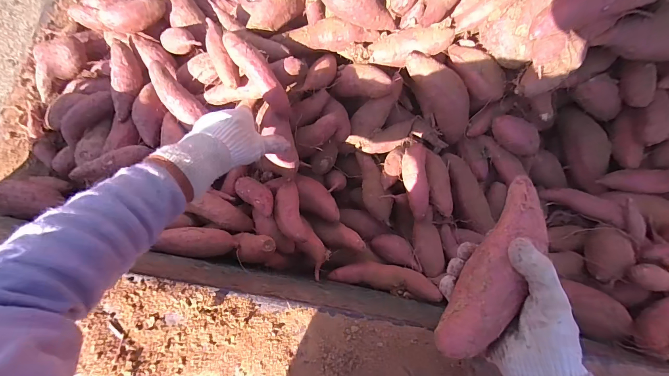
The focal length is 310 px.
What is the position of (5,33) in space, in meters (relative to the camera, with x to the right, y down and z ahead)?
(-1.361, -0.640, 1.275)

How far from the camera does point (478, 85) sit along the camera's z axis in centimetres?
50.8

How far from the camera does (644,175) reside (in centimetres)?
50.1

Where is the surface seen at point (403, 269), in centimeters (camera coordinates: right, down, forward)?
(11.4, 13.4, 50.6)

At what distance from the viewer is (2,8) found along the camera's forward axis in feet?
4.229

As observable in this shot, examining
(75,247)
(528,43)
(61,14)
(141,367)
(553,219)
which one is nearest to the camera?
(75,247)

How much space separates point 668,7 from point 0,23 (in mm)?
2084

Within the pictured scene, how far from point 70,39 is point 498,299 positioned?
78.2cm

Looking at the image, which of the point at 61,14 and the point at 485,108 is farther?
the point at 61,14

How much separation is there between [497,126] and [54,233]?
0.584m

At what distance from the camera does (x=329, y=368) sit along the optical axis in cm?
32.3

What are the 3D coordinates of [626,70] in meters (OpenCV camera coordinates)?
(0.484, -0.195, 0.511)

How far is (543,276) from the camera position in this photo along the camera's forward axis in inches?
10.23

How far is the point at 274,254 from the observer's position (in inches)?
19.50

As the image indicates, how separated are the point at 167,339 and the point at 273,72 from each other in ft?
1.242

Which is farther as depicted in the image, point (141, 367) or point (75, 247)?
point (141, 367)

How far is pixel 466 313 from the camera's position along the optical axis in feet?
0.893

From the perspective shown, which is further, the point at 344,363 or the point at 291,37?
the point at 291,37

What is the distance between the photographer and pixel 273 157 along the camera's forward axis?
19.11 inches

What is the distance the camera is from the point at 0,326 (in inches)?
6.98

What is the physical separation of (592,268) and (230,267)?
1.814 feet

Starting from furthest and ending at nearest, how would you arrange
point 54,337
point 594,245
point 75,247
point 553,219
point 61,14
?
1. point 61,14
2. point 553,219
3. point 594,245
4. point 75,247
5. point 54,337

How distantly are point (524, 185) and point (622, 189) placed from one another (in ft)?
1.043
